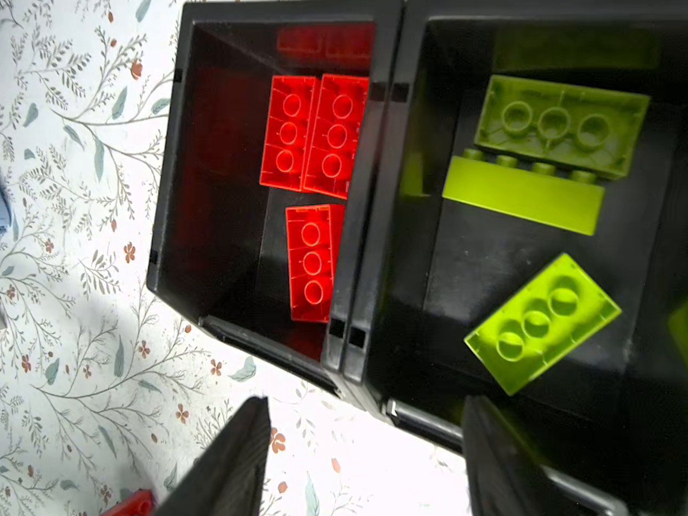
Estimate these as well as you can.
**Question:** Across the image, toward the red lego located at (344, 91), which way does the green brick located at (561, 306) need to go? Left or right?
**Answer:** left

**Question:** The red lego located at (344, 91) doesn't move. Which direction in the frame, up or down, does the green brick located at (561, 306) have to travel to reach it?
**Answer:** up

